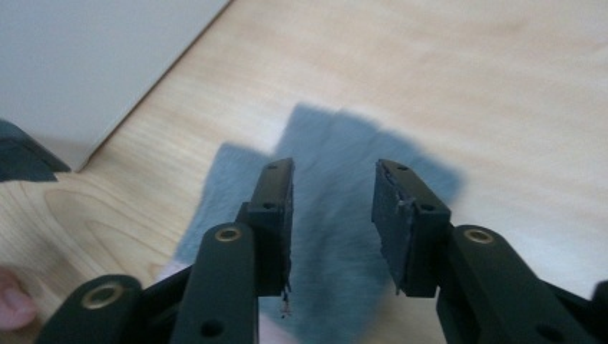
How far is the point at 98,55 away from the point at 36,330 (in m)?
0.142

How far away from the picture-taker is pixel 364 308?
13.1 cm

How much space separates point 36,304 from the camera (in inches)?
6.00

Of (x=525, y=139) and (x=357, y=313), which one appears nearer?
(x=357, y=313)

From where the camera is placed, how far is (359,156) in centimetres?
16.3

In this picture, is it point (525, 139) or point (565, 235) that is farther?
point (525, 139)

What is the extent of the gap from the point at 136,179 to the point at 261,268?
133mm

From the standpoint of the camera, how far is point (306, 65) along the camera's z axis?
201mm

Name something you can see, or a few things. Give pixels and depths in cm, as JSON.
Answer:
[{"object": "empty white box", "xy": [86, 58], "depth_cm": 16.4}]

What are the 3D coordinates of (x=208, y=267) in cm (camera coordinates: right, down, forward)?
(-1.8, 1.8, 6.1)

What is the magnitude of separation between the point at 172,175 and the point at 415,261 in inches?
5.66

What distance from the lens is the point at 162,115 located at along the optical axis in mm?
197

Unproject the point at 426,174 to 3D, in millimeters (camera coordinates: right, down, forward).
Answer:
(63, 1, 157)

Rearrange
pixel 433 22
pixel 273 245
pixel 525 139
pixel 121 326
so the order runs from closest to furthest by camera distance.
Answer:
pixel 121 326 < pixel 273 245 < pixel 525 139 < pixel 433 22

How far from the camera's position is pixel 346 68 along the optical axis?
195 mm

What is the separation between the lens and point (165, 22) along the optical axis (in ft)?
0.644

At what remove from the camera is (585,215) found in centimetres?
13.9

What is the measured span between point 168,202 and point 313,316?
0.097 m
